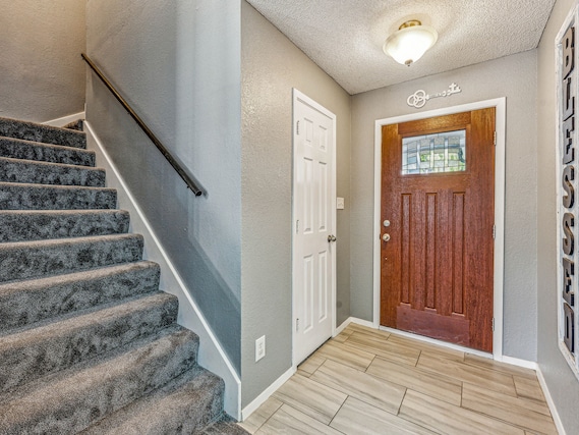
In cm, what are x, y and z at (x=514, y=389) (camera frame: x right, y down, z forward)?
(148, 113, 188)

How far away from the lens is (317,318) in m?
2.36

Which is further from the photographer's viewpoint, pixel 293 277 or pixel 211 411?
pixel 293 277

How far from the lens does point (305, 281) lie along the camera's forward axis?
86.2 inches

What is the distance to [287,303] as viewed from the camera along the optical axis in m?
1.98

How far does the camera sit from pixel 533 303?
6.84 feet

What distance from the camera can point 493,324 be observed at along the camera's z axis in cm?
223

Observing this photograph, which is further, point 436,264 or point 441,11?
point 436,264

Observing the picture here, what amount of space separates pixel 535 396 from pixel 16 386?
2.84 metres

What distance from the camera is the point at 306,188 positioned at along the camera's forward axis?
7.20 feet

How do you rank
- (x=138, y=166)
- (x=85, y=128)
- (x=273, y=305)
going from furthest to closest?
(x=85, y=128) → (x=138, y=166) → (x=273, y=305)

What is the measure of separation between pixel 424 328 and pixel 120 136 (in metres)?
3.10

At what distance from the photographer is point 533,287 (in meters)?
2.09

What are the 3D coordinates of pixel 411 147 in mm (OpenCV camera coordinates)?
(1095, -631, 2562)

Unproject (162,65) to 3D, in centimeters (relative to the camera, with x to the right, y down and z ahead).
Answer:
(-91, -108, 200)

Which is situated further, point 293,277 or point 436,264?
point 436,264

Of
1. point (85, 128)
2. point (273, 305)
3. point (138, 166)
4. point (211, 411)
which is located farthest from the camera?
point (85, 128)

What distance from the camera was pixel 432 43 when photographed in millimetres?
1847

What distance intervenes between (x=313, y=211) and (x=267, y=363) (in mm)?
1145

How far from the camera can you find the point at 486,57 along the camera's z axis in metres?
2.20

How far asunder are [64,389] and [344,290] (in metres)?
2.19

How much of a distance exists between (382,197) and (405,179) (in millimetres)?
260

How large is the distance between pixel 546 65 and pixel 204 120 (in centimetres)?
219
